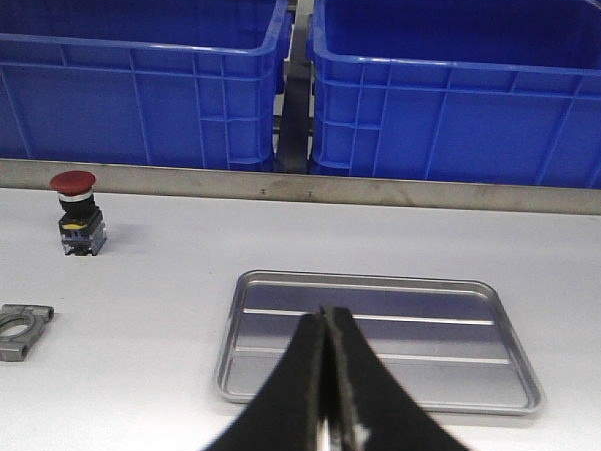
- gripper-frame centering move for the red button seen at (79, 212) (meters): 0.226 to the left; 0.090 down
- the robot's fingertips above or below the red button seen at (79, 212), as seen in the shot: below
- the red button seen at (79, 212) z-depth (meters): 0.461
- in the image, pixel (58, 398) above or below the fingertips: below
